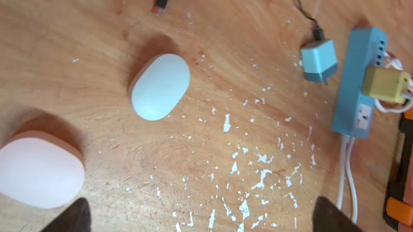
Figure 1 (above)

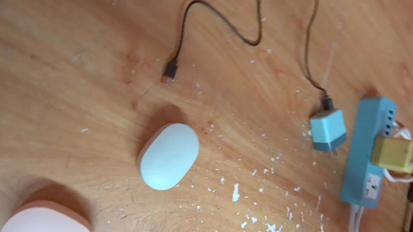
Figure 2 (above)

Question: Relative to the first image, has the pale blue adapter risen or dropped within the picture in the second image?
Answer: dropped

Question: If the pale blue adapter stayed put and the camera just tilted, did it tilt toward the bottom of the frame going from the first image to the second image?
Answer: no

